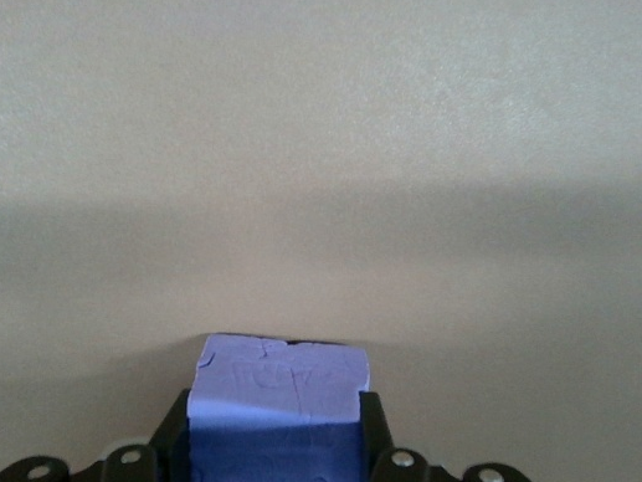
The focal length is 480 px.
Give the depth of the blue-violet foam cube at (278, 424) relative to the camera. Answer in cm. Depth: 13.1 cm.
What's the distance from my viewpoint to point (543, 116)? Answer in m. About 0.194 m.
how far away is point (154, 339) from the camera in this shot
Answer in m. About 0.181 m from the camera.
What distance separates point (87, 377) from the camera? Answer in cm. 17.9 cm, roughly.
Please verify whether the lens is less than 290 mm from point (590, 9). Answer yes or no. yes
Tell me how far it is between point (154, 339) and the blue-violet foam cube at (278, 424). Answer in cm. About 7.3 cm.
